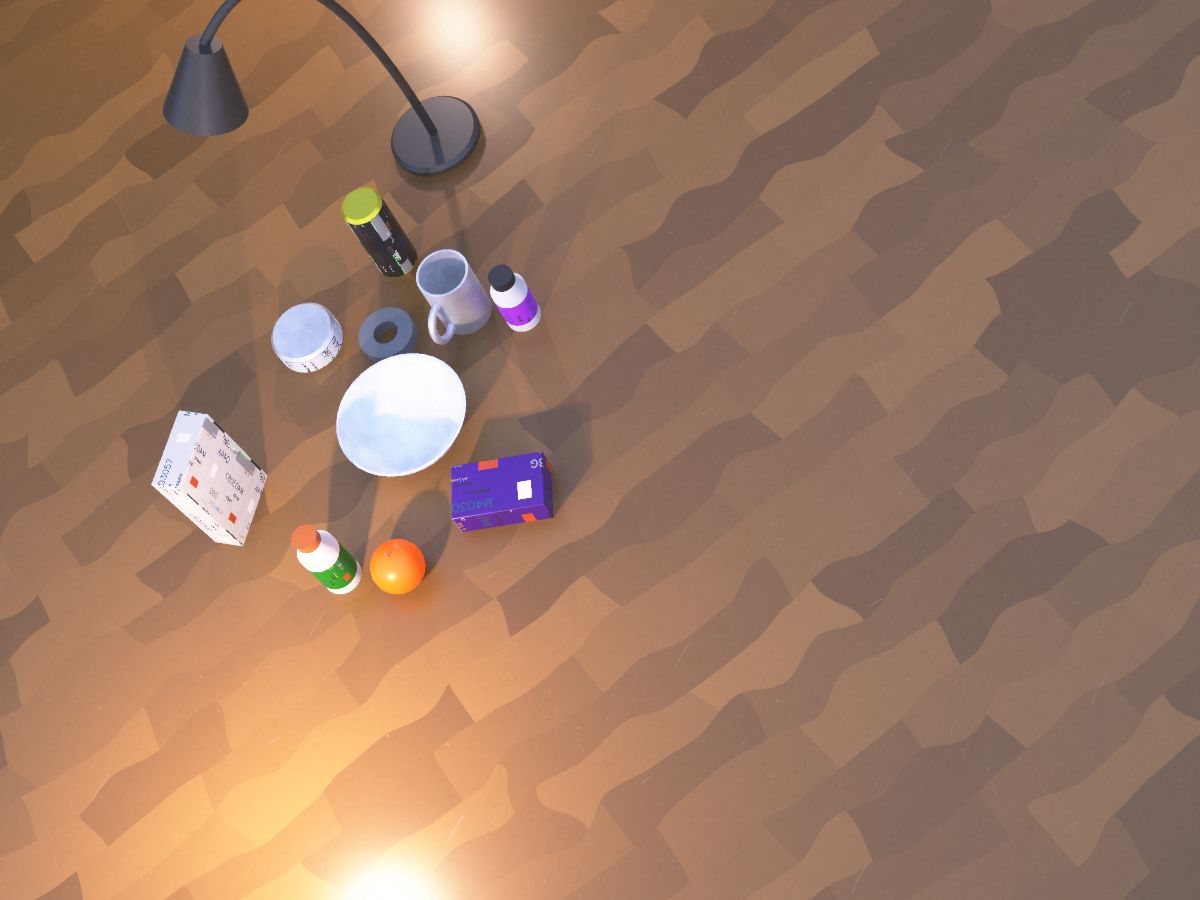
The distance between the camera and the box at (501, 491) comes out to 214 cm.
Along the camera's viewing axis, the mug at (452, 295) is 221 cm out.
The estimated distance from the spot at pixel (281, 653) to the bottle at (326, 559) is 14 cm.
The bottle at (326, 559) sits 211 cm from the camera.
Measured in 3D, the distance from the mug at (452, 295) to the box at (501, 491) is 25 cm.
